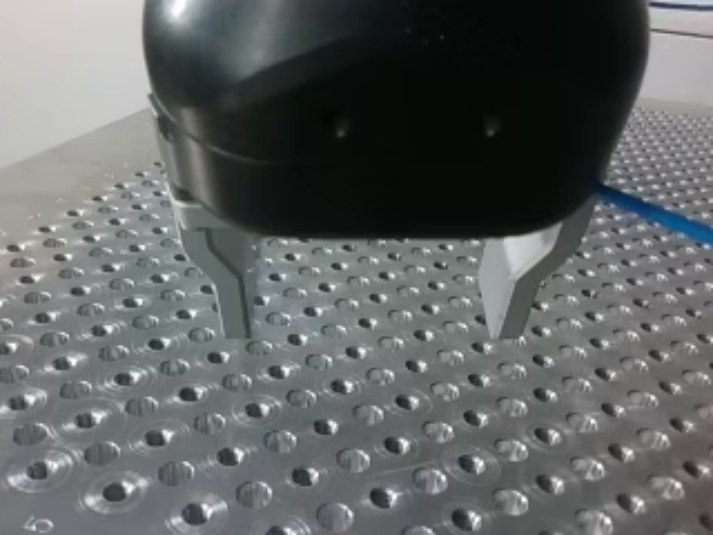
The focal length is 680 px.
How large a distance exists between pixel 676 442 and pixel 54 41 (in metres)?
1.394

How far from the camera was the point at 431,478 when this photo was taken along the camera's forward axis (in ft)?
0.572

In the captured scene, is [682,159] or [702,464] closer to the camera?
[702,464]

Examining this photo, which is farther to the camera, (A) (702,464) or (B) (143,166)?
(B) (143,166)

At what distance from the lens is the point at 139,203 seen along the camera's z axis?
312 mm

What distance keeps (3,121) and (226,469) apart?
58.42 inches

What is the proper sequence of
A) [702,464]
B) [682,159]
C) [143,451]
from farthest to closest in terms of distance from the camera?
[682,159]
[702,464]
[143,451]

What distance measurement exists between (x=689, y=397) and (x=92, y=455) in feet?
0.593

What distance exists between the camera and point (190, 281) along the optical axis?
0.821ft

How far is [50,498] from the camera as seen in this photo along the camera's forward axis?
0.151 meters

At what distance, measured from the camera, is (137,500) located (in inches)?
6.06

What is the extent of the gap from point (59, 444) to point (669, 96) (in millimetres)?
1119

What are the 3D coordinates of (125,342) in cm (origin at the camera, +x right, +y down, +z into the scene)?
(-7.3, 2.4, 21.0)

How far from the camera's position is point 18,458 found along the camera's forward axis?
16.1cm

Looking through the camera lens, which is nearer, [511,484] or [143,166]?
[511,484]

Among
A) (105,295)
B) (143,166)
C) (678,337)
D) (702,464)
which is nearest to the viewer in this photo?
(702,464)

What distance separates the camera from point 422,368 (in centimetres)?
22.1

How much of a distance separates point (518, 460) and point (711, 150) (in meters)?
0.430

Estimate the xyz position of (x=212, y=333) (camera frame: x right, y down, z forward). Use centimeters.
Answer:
(-4.8, 2.2, 22.2)

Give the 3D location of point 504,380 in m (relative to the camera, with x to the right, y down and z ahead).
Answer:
(0.047, 0.036, 0.217)

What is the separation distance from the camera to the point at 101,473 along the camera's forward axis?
16.0 centimetres

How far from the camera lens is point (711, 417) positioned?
8.40 inches

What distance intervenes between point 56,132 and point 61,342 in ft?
4.395
